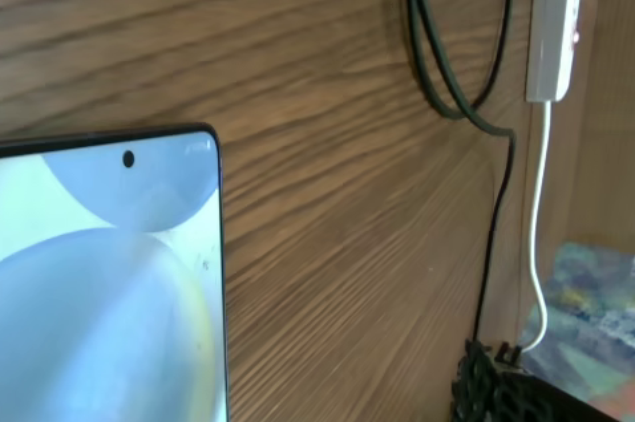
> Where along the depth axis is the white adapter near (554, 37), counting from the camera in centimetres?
36.2
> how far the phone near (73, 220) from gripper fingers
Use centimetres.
4.9
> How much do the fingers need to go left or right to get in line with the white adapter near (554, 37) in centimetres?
right: 25.0
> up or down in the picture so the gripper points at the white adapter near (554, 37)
up
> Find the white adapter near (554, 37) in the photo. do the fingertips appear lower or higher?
lower
